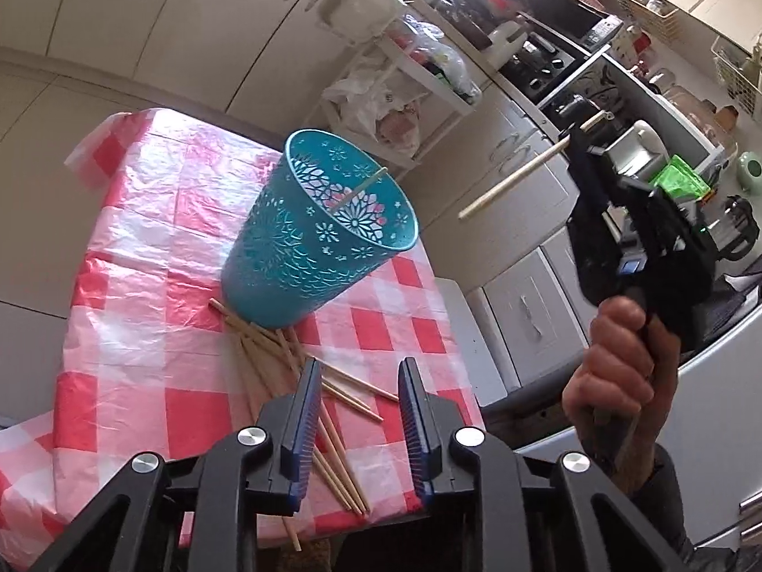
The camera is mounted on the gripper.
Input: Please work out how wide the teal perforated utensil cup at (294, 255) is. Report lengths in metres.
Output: 0.107
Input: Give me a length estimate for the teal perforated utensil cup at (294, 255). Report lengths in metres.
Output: 0.187
